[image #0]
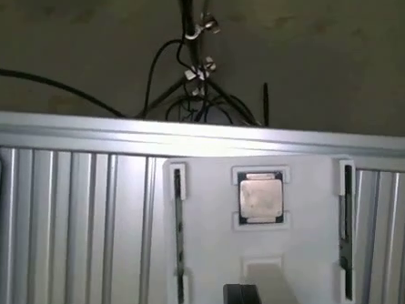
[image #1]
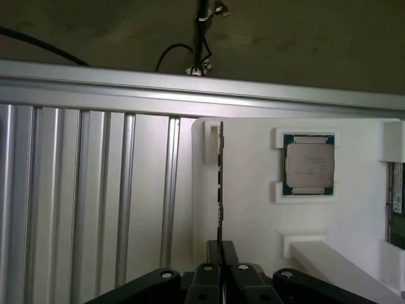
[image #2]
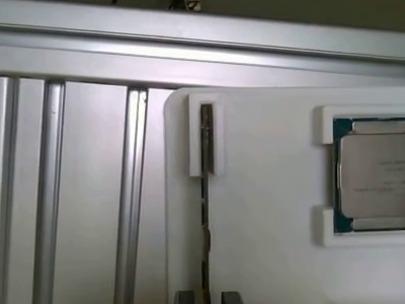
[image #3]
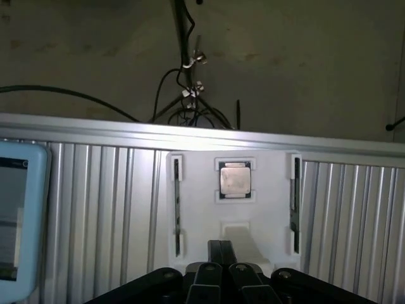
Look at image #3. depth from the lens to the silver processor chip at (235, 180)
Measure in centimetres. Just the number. 35.1
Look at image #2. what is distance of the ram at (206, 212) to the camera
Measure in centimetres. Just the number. 18.2
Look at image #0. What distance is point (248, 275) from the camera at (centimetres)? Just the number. 34.5
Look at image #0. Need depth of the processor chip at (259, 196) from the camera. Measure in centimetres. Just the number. 35.4
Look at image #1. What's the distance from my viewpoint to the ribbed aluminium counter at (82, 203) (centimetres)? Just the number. 22.0
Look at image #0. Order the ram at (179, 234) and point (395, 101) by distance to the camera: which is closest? ram at (179, 234)
